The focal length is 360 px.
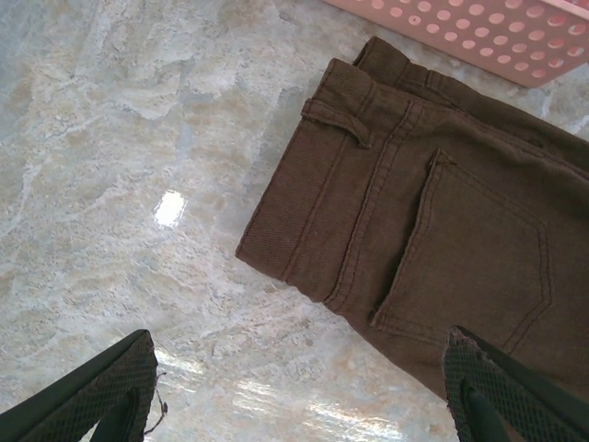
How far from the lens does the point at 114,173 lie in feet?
0.807

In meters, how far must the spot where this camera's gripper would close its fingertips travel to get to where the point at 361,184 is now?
0.158

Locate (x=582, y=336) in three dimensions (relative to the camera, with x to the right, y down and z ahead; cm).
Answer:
(21.7, 8.4, 26.8)

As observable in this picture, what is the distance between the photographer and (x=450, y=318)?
0.805ft

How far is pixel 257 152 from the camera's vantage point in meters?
0.260

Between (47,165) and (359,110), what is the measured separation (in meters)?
0.213

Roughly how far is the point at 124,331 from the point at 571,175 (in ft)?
1.083

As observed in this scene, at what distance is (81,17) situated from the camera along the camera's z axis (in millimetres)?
254

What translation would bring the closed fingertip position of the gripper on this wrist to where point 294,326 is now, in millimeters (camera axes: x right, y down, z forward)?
(-1, 38, 156)

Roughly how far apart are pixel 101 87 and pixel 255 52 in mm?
112

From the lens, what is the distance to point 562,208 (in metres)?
0.272

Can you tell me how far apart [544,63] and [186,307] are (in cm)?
30.7

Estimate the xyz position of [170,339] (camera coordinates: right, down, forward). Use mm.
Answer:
(-82, 77, 240)

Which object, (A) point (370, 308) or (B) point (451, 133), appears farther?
(B) point (451, 133)

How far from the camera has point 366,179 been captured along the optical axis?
238 millimetres

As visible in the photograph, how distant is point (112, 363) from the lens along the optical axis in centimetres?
7.4

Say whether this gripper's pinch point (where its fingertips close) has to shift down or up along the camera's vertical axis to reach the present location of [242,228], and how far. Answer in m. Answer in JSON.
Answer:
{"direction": "up", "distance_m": 0.030}

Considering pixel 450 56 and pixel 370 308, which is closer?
pixel 370 308

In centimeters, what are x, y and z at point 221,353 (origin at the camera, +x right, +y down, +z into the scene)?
(-4.9, 8.7, 24.3)

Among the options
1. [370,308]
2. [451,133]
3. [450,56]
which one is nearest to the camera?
[370,308]

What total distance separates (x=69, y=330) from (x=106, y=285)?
36 millimetres

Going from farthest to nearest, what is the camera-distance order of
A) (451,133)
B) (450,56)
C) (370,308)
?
(450,56), (451,133), (370,308)

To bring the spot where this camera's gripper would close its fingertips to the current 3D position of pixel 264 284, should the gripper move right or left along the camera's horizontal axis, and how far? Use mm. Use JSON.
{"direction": "left", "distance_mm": 22}

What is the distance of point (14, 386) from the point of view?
22.5 cm

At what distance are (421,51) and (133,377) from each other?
0.985 ft

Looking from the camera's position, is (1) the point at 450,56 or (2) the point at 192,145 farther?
(1) the point at 450,56

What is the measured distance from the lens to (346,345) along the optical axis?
0.835 feet
